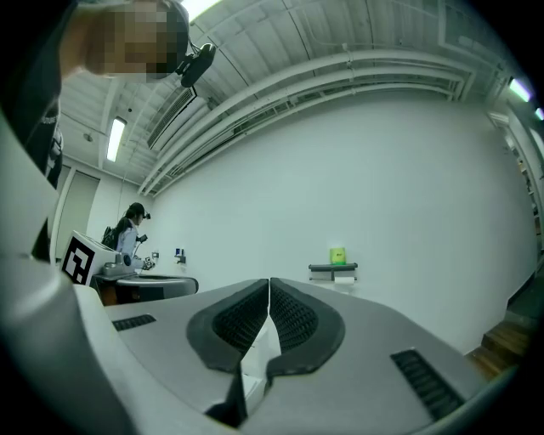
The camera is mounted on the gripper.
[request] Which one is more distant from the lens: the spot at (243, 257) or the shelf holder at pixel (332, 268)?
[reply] It would be the spot at (243, 257).
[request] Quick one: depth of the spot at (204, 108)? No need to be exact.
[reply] It's about 111 cm away.
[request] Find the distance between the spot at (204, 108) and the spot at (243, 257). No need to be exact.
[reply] About 167 cm.
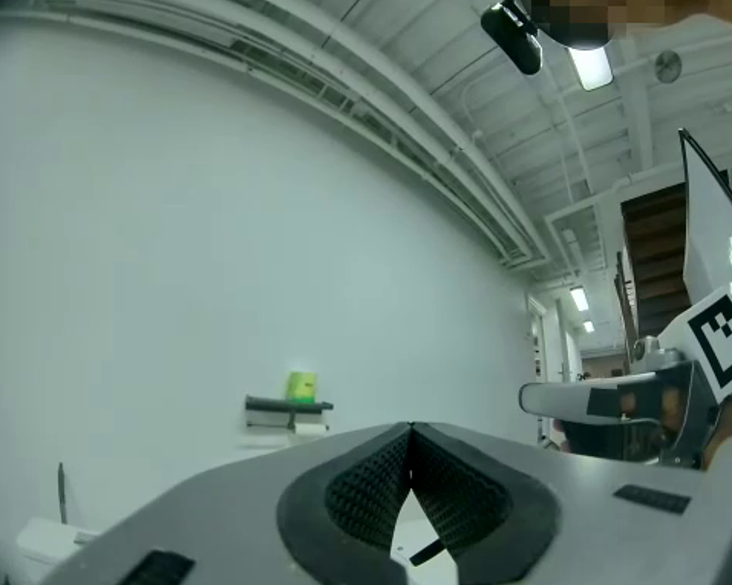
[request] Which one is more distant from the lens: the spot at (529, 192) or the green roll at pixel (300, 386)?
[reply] It would be the spot at (529, 192).
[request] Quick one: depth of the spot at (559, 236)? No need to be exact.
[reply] It's about 195 cm away.
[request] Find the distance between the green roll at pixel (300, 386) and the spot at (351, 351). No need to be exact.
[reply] About 30 cm.
